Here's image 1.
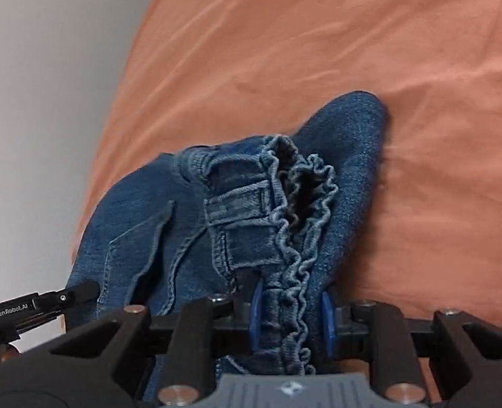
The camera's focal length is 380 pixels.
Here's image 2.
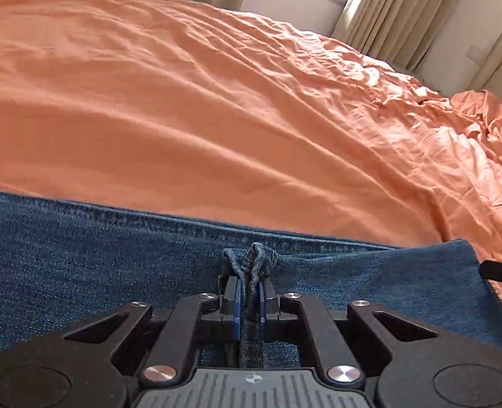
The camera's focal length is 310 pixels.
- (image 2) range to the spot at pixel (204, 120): 28 centimetres.
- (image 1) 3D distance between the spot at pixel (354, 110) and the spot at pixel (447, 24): 6 centimetres.
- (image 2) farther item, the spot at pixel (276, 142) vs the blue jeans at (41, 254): The spot at pixel (276, 142).
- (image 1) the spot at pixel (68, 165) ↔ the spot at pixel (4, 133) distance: 22 centimetres.
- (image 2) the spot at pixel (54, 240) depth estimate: 14 centimetres.
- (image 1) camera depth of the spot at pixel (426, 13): 16 centimetres.
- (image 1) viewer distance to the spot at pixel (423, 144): 15 centimetres.
